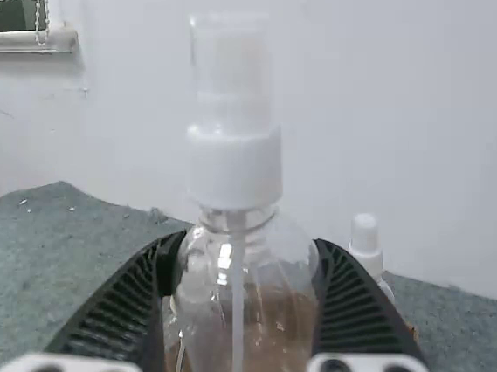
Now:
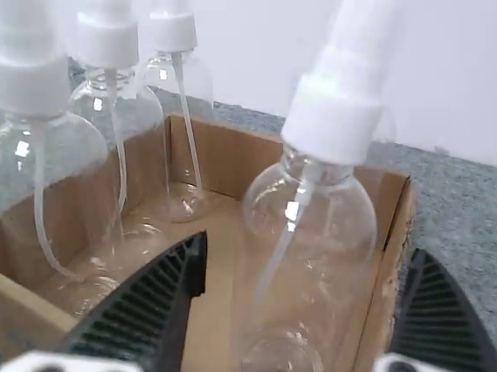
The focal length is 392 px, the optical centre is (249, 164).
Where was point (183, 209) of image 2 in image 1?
[252, 347]
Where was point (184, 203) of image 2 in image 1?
[252, 341]
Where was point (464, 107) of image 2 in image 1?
[466, 253]
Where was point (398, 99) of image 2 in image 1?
[413, 246]
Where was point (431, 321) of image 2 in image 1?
on the gripper
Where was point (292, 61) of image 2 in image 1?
[326, 214]
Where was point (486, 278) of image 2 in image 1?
out of view
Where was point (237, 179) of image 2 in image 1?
hidden
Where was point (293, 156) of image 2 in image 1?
moved
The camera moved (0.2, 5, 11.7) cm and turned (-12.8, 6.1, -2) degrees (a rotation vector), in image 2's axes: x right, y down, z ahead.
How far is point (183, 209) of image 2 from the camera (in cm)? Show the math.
In image 1: (252, 347)
Lens distortion: small
Corrected for the turn = (252, 347) rotated by (12.8, -6.1, 2) degrees = (207, 249)
Disparity in y = 249 - 209 = 40 px
Pixels from centre = 249 - 164 = 85 px
Depth = (focal length * move down - pixels from centre * move ahead) / disparity = (392 * 5 - 85 * 11.7) / 40 = (1960 - 994.5) / 40 = 965.5 / 40 = 24.1 cm
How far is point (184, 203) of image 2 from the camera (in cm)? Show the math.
In image 1: (252, 341)
Lens distortion: small
Corrected for the turn = (252, 341) rotated by (12.8, -6.1, 2) degrees = (207, 244)
Disparity in y = 244 - 203 = 41 px
Pixels from centre = 244 - 164 = 80 px
Depth = (focal length * move down - pixels from centre * move ahead) / disparity = (392 * 5 - 80 * 11.7) / 41 = (1960 - 936) / 41 = 1024 / 41 = 25.0 cm
